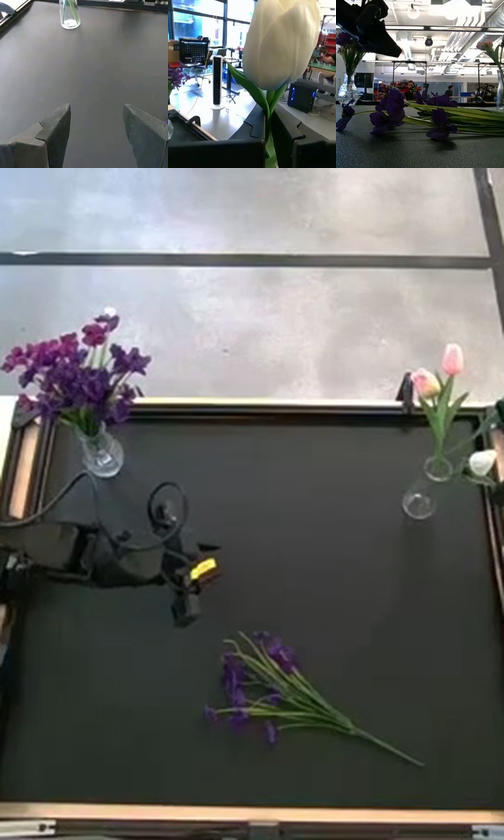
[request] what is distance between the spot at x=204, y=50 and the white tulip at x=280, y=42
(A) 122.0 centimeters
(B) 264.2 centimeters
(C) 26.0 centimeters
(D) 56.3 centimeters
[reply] (B) 264.2 centimeters
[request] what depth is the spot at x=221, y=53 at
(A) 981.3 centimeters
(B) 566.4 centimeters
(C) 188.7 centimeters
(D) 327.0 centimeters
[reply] (D) 327.0 centimeters
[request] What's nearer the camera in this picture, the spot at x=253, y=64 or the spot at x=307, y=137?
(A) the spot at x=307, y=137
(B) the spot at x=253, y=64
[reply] (A) the spot at x=307, y=137
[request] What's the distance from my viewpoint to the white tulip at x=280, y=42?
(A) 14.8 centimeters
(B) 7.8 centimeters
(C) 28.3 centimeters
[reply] (B) 7.8 centimeters
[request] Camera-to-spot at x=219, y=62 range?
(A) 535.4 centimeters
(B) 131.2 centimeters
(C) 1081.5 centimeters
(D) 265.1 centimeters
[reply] (D) 265.1 centimeters
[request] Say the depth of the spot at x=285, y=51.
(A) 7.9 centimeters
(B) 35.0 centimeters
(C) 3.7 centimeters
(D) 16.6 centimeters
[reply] (A) 7.9 centimeters
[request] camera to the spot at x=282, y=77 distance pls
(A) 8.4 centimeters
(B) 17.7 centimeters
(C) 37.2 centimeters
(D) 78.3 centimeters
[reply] (A) 8.4 centimeters
